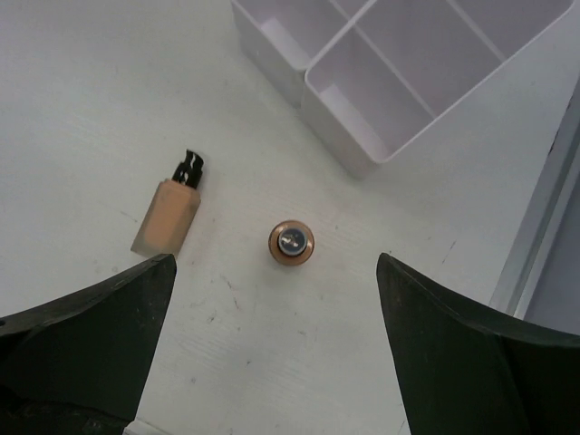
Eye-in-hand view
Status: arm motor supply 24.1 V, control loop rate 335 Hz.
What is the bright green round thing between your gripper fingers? It's brownish, not bright green.
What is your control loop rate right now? My control loop rate is 335 Hz.
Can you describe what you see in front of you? I see a pale tabletop with a divided tray at the top, partly out of view. Below it are a tan, bottle-like object with a black top and a small round brownish object with a dark, shiny centre. Two dark gripper fingers reach in from the bottom corners.
Judging by depth only, is the spot at pixel (x=194, y=154) nearer to the viewer than the spot at (x=290, y=243)? Return a boolean. False
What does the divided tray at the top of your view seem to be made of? It looks like it is made of smooth, light-coloured plastic.
